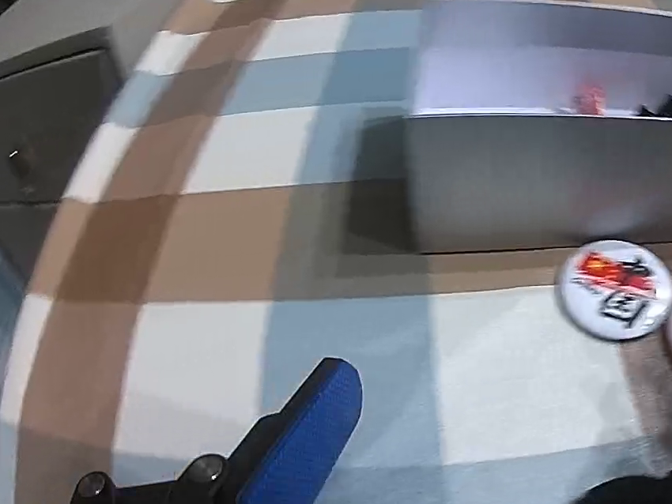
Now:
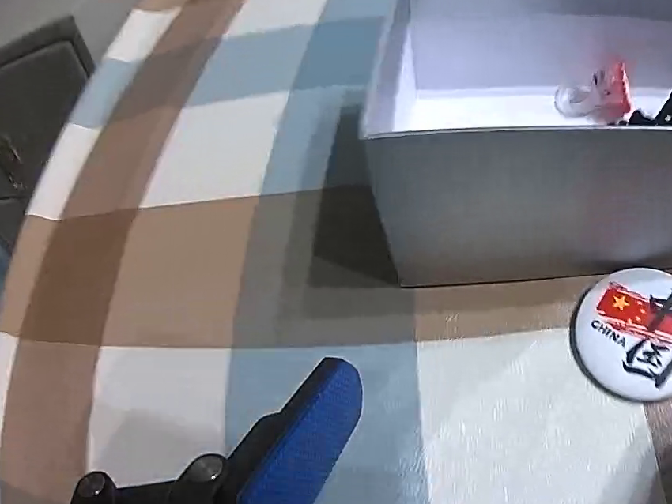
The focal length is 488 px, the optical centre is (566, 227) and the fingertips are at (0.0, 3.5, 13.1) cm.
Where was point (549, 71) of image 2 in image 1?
[537, 92]
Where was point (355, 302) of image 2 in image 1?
[381, 265]
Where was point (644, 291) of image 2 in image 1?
[616, 256]
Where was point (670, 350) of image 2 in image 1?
[637, 300]
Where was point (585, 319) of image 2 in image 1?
[568, 276]
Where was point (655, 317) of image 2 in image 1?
[625, 276]
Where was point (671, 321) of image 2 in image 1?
[638, 279]
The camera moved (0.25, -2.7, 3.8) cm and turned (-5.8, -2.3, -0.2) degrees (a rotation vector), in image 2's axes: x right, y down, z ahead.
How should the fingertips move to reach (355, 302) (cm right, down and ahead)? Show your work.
In image 1: (381, 265)
Lens distortion: noticeable, but triangulation still works here
Corrected for the turn = (381, 265) rotated by (5.8, 2.3, 0.2) degrees = (404, 215)
Parallax in y = 215 − 302 = -87 px
Pixels from centre = 215 − 227 = -12 px
Depth = (focal length × move down − pixels from centre × move ahead) ÷ parallax = (488 × (-2.7) − (-12) × 3.8) ÷ (-87) = (-1317.6 − (-45.6)) ÷ (-87) = -1272 ÷ (-87) = 14.6 cm
Right of the camera ≈ -6.8 cm
Down from the camera ≈ 2.4 cm
Offset = (right, down, depth) − fingertips = (-6.8, 2.4, 14.6) − (0.0, 3.5, 13.1) = (-6.8, -1.1, 1.5) cm
Between the fingers? no
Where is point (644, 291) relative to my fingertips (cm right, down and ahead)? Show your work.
In image 1: (616, 256)
Lens distortion: small
Corrected for the turn = (616, 256) rotated by (5.8, 2.3, 0.2) degrees = (636, 207)
Parallax in y = 207 − 291 = -84 px
Pixels from centre = 207 − 227 = -20 px
Depth = (focal length × move down − pixels from centre × move ahead) ÷ parallax = (488 × (-2.7) − (-20) × 3.8) ÷ (-84) = (-1317.6 − (-76)) ÷ (-84) = -1241.6 ÷ (-84) = 14.8 cm
Right of the camera = (x − centre x) × depth ÷ focal length = (644 − 566) × 14.8 ÷ 488 = 2.4 cm
Down from the camera = (y − centre y) × depth ÷ focal length = (291 − 227) × 14.8 ÷ 488 = 1.9 cm
Offset = (right, down, depth) − fingertips = (2.4, 1.9, 14.8) − (0.0, 3.5, 13.1) = (2.4, -1.6, 1.7) cm
Between the fingers? no
